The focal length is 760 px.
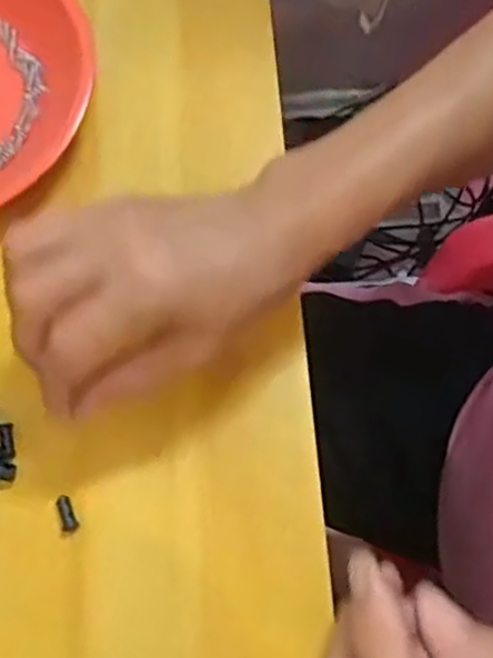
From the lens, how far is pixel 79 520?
0.37m

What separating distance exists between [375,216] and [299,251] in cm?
4.5

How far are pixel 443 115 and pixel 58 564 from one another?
10.90 inches

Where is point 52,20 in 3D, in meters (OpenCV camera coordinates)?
(-0.114, -0.181, 0.446)

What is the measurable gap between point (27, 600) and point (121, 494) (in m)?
0.07

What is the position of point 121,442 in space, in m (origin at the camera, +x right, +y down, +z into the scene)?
(-0.062, 0.057, 0.379)

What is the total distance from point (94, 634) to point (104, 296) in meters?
0.16

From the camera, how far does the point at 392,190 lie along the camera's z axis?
1.159 feet

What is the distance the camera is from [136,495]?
372 millimetres

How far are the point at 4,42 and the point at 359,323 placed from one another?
28.0cm

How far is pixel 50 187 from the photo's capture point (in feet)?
1.38

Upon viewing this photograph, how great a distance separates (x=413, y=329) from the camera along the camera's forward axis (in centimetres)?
49.9

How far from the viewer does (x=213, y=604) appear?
35.2 centimetres

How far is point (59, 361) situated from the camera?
0.31 metres

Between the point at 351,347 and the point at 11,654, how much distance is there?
0.28 metres

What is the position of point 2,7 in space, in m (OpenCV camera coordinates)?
(-0.147, -0.194, 0.459)

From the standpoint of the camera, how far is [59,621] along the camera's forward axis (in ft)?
1.15

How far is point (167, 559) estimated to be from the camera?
0.36 m
